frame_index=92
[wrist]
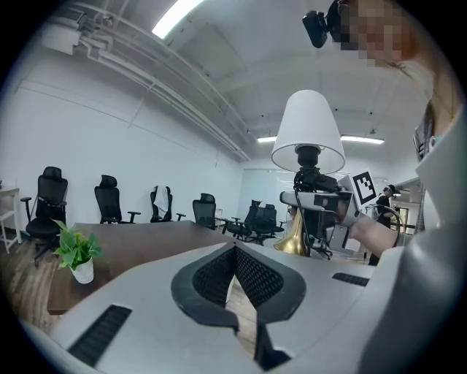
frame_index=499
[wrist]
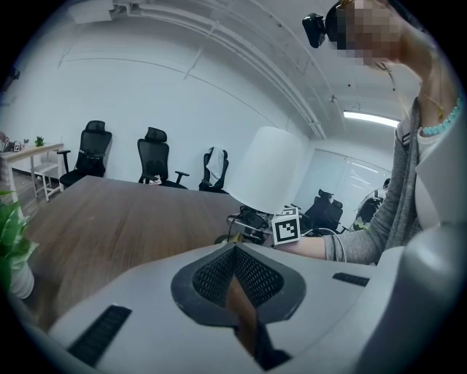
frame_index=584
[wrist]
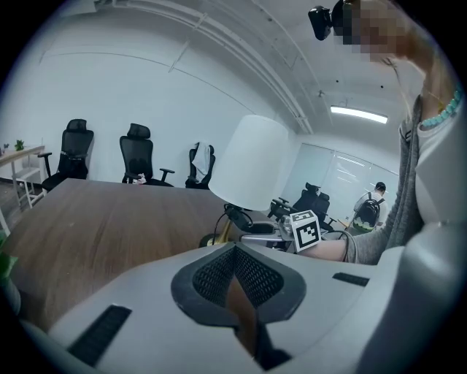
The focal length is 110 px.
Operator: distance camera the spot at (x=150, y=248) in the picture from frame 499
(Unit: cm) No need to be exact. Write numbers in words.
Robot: twenty-five centimetres
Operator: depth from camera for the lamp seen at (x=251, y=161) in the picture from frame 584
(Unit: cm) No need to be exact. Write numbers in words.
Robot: nineteen centimetres
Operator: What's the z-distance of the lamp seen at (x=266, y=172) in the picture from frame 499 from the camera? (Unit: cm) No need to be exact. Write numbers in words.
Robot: twenty-one centimetres
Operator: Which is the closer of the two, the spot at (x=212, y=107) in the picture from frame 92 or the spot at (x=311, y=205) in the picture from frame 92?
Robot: the spot at (x=311, y=205) in the picture from frame 92
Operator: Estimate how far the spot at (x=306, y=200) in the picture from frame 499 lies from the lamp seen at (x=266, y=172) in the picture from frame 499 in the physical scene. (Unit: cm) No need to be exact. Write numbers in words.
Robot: three hundred sixty-one centimetres
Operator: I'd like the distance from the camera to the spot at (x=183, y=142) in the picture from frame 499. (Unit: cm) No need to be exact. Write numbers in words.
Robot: one hundred fifty-eight centimetres
